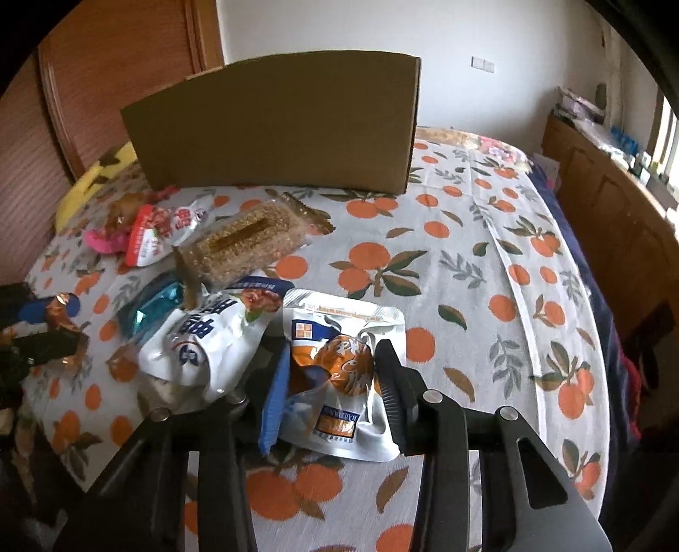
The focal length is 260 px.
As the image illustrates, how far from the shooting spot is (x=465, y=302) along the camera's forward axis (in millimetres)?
148

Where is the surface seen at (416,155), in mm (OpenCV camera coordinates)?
(102, -152, 278)

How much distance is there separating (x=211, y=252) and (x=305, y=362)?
0.10m

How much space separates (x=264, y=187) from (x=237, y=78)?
4.40 inches

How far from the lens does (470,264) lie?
0.17 metres

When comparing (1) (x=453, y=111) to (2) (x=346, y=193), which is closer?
(2) (x=346, y=193)

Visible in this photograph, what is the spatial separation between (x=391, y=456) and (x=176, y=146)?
0.31 m

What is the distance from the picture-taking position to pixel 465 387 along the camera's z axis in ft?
0.38

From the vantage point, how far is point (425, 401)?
76 millimetres

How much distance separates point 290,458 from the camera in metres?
0.10

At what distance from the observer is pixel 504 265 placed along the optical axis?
16.5cm

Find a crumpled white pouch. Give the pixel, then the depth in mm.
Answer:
(204, 340), 110 mm

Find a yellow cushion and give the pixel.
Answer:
(93, 178)

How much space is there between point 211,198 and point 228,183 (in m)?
0.02

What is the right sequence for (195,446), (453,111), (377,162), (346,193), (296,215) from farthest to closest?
(453,111), (346,193), (377,162), (296,215), (195,446)

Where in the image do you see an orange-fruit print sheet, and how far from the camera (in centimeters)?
[467,276], 16.0 centimeters

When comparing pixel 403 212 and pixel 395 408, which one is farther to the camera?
pixel 403 212

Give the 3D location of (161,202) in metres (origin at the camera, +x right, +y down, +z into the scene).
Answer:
(-0.194, -0.090, 0.242)

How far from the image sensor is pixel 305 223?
0.17 metres

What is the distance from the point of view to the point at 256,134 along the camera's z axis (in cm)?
19.3

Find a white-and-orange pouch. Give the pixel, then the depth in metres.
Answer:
(340, 323), 0.125 metres
